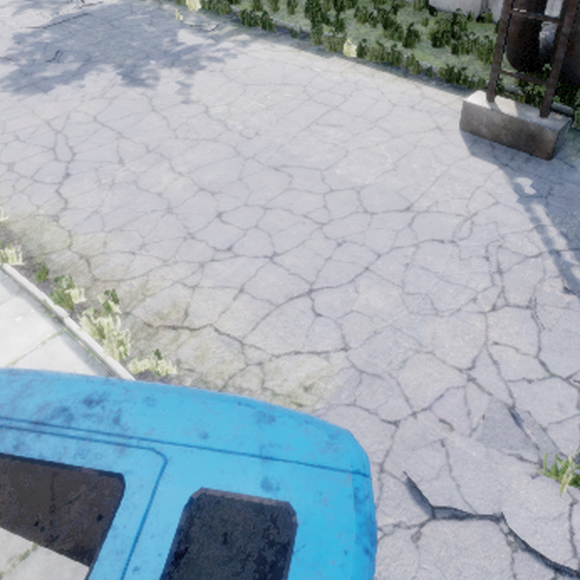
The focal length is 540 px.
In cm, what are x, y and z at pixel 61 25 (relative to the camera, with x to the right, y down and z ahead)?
(-609, -716, 1422)

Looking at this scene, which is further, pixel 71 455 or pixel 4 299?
pixel 4 299

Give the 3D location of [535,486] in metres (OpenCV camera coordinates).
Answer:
(2.25, 1.75, 4.95)

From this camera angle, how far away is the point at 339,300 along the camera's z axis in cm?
669

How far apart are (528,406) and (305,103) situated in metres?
7.33

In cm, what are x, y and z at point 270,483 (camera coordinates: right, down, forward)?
(-5, 57, 174)

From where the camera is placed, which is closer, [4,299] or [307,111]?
[4,299]

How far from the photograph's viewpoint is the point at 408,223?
300 inches

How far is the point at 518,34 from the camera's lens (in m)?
8.29

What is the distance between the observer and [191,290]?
275 inches

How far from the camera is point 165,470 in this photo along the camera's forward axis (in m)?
1.80

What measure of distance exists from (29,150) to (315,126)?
200 inches

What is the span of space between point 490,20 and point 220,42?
717 centimetres

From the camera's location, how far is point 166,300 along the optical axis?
690cm

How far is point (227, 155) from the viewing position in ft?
30.2

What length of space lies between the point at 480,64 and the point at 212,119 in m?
6.26

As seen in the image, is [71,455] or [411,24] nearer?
[71,455]

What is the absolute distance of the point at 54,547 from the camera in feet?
11.9

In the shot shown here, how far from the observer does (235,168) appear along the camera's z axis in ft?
29.2

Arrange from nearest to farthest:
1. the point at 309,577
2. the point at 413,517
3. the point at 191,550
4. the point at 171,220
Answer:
1. the point at 309,577
2. the point at 191,550
3. the point at 413,517
4. the point at 171,220

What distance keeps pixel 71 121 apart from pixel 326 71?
211 inches

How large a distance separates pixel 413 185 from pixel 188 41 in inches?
317

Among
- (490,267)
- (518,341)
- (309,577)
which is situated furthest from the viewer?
(490,267)
